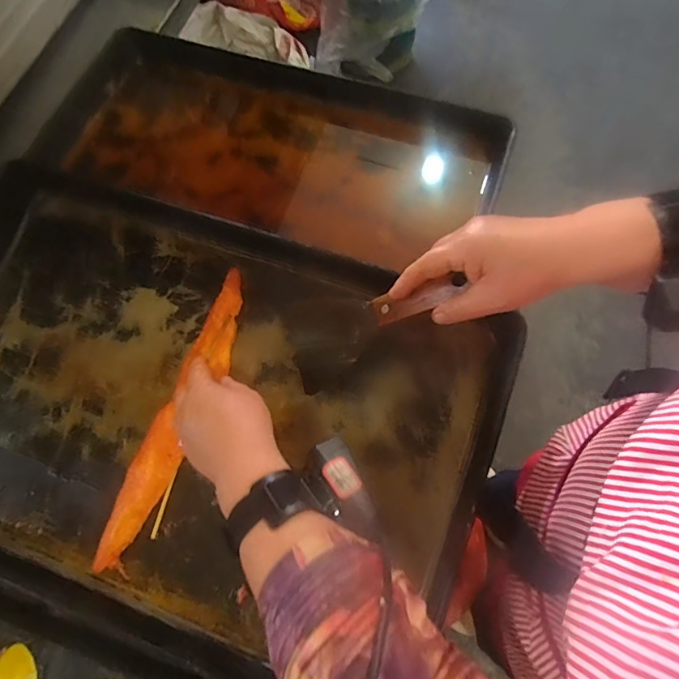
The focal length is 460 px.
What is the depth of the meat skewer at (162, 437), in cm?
48.9
